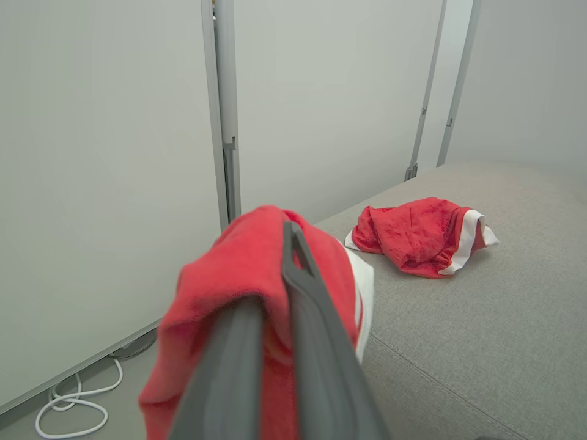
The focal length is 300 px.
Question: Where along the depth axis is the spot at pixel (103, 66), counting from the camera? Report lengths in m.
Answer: 0.483

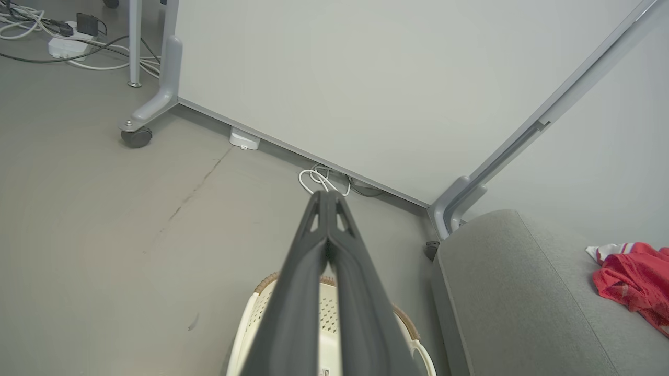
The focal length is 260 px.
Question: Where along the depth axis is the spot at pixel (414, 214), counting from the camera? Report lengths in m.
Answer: 0.987

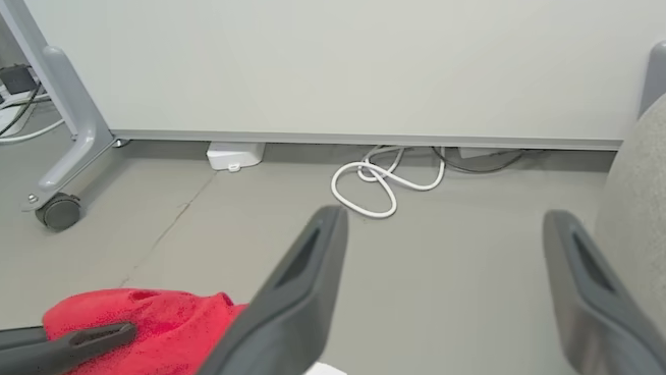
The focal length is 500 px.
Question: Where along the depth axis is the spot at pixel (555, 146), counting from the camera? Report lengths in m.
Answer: 0.725

